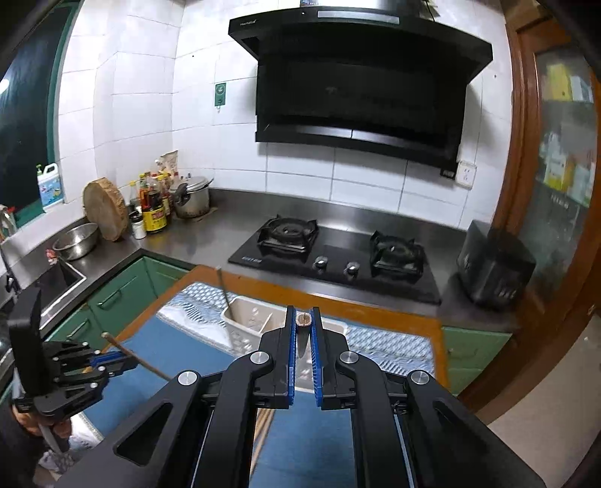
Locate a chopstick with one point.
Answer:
(303, 320)

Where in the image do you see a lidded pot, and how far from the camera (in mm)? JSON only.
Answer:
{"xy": [192, 197], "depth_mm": 1035}

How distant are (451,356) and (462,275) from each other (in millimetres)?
302

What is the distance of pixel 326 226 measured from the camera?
43.29 inches

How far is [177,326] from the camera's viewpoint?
0.480 meters

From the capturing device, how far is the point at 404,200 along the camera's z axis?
0.963 metres

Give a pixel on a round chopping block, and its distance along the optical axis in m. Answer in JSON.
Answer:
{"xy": [105, 208], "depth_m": 0.755}

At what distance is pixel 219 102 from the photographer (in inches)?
37.60

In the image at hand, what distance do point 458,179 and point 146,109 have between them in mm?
1604

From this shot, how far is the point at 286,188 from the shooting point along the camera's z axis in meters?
1.102

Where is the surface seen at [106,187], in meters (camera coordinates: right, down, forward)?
(-0.850, -0.302, 0.721)

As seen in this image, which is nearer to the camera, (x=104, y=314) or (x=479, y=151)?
(x=104, y=314)

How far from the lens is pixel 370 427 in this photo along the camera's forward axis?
4.8cm

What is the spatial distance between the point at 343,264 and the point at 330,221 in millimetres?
334

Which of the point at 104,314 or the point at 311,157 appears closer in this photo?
the point at 104,314

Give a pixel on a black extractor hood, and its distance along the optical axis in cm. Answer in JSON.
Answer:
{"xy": [357, 75], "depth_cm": 67.8}

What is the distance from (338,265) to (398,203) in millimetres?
455

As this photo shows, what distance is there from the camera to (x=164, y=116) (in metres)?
0.994

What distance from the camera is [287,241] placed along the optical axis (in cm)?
88.8

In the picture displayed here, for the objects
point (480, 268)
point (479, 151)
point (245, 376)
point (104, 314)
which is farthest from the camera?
point (479, 151)

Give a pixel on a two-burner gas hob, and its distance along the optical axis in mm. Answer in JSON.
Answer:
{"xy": [338, 252], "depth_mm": 886}

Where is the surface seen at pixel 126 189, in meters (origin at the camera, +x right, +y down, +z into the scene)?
(-0.897, -0.345, 0.913)
